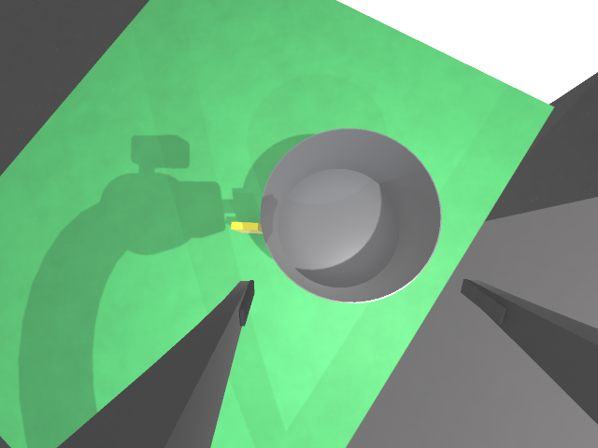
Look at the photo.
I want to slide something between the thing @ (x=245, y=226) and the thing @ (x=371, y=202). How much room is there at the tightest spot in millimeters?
25mm
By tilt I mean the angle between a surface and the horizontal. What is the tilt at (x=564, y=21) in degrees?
90°
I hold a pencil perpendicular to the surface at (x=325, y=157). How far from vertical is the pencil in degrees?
90°
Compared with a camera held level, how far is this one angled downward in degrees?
80°
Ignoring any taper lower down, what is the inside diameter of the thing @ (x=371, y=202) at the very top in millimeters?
242mm
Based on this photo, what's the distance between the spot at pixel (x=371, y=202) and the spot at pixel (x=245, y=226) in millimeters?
254mm
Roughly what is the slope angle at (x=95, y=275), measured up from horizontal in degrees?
0°
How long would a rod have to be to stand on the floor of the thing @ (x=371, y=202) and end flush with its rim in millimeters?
148mm
